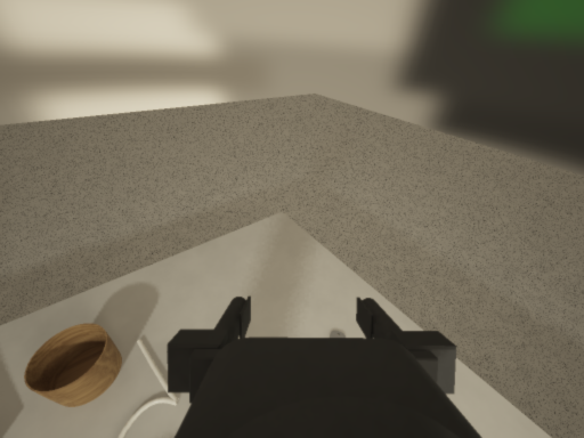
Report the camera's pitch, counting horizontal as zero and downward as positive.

38 degrees.

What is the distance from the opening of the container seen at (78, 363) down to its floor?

2.2 inches.

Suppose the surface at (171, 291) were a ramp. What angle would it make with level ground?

0 degrees.

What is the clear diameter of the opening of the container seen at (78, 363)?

2.9 inches.

